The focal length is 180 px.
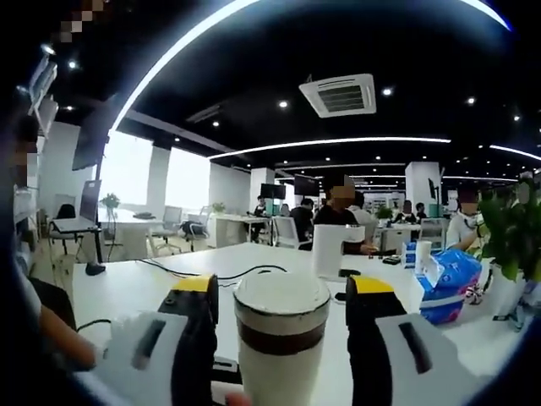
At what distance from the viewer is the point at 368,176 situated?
5418 millimetres

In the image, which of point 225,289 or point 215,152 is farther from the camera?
point 215,152

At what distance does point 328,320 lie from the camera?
1.140ft

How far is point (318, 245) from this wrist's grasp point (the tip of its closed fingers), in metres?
0.576

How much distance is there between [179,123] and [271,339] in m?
4.760

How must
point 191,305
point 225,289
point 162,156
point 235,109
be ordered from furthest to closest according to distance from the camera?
point 162,156
point 235,109
point 225,289
point 191,305

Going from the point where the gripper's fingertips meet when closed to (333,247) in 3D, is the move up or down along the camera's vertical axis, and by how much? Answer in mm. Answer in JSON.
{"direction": "down", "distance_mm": 139}

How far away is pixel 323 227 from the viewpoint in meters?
0.673

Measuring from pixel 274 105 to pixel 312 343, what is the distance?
11.686 feet

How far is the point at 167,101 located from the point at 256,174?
3792 millimetres

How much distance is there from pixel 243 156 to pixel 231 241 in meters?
2.884

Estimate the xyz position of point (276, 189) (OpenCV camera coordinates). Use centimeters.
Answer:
(-7.1, -17.4, 446.0)

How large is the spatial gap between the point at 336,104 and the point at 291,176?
3573 mm

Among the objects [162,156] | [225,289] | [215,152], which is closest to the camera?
[225,289]

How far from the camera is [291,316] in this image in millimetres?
72

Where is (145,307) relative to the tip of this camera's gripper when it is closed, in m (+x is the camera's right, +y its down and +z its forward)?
(-0.346, 0.221, 0.156)

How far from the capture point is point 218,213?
4.297 m

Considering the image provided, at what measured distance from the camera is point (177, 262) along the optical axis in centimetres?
67.2

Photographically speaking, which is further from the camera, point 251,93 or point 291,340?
point 251,93

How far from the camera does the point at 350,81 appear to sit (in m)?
1.870

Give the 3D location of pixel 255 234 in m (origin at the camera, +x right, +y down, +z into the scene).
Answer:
(-0.605, 0.955, 4.406)

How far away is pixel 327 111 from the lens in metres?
2.692

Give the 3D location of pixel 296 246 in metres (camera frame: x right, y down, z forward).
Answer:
(0.226, 0.677, 2.358)

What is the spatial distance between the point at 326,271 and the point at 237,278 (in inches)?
13.49

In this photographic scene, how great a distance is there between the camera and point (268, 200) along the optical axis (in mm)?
4573

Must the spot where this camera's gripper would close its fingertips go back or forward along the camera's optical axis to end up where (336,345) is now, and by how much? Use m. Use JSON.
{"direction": "forward", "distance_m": 0.120}

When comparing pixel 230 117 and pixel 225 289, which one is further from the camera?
pixel 230 117
